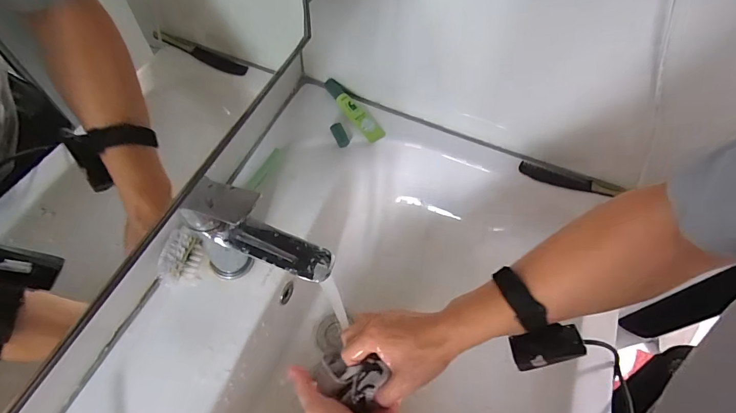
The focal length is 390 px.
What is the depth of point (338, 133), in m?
0.55
